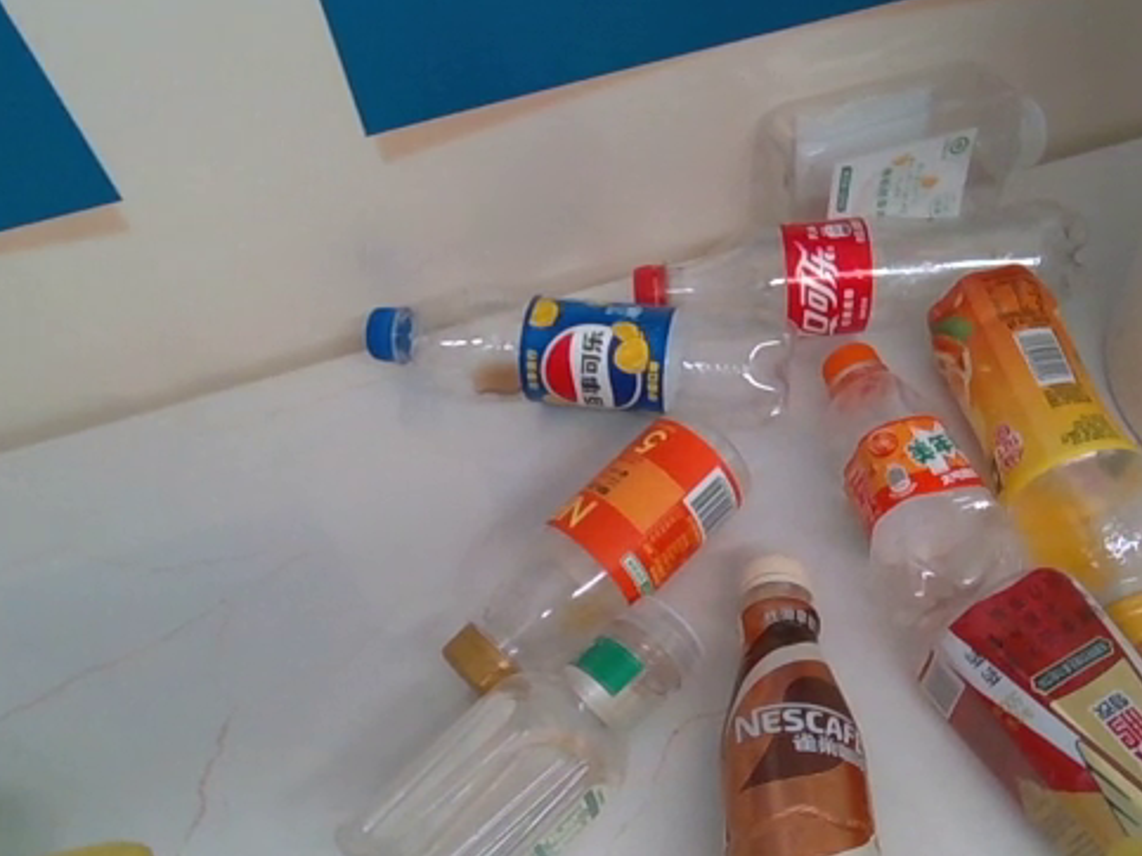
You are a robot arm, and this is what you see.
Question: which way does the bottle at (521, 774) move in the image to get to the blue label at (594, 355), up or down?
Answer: up

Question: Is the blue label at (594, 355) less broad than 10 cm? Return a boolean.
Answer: true

